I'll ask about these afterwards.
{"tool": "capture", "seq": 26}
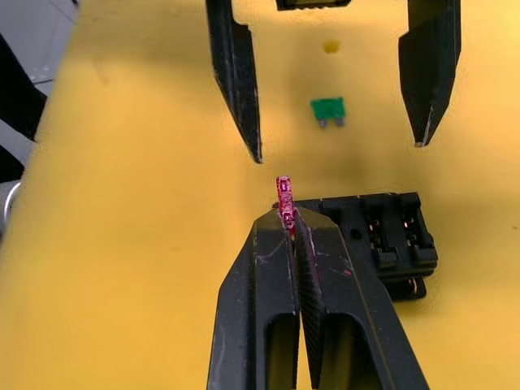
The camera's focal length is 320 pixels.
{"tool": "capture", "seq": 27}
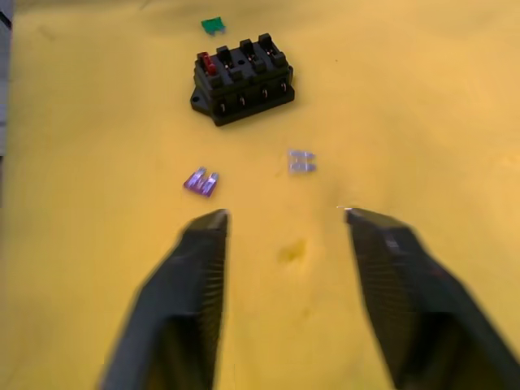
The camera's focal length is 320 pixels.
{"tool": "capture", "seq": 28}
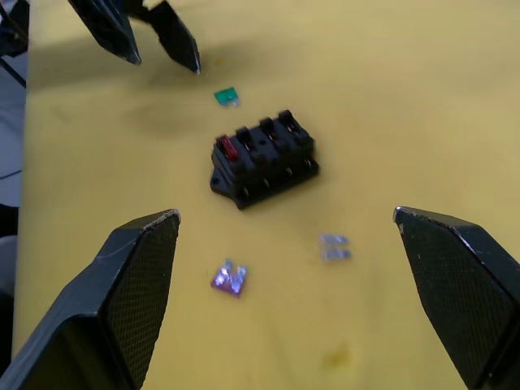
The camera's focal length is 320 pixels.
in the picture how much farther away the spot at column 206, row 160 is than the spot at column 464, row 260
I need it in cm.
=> Approx. 17.3cm.
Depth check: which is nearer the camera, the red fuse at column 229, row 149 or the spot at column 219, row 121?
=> The red fuse at column 229, row 149.
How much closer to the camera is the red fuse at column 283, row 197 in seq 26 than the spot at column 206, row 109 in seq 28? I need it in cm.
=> 16.2cm.
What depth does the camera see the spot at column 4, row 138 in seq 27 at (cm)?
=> Approx. 23.1cm.
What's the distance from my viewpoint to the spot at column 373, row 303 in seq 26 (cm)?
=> Approx. 6.2cm.
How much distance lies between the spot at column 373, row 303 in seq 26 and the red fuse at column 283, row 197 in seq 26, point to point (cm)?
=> Approx. 5.4cm.
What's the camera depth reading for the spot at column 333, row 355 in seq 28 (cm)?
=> Approx. 16.3cm.
